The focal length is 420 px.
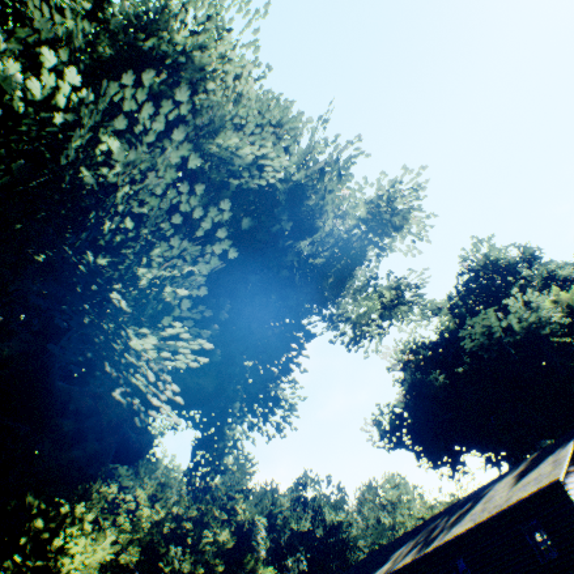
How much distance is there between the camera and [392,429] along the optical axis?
38305 millimetres

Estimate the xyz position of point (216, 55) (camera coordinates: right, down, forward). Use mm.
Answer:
(-3123, -10451, 18732)

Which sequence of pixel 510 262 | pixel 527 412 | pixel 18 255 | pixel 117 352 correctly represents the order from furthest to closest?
pixel 510 262 → pixel 527 412 → pixel 18 255 → pixel 117 352

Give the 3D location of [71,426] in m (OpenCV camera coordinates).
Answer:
(-8.53, 5.53, 17.68)

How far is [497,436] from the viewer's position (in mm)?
32679

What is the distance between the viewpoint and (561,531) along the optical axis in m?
19.0

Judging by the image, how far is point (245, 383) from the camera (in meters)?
27.6

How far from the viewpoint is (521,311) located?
3539 centimetres

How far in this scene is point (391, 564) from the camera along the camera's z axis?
25.9 m

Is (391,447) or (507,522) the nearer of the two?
(507,522)

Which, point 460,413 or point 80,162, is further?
point 460,413

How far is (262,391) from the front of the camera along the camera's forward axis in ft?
93.0

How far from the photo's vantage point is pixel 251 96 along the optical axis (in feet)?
74.6

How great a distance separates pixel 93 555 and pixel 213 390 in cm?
1167

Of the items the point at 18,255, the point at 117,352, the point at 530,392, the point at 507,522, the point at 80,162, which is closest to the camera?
the point at 80,162

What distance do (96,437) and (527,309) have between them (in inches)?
1325

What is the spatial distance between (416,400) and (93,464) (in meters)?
28.3

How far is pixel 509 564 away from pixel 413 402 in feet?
58.8

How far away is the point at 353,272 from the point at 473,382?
14.6 meters

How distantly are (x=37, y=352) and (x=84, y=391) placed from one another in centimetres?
510

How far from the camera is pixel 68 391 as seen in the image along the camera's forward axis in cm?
1880

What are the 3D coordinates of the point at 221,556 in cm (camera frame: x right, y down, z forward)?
(-656, 2768, 4498)

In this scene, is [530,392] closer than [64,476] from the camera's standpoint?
No
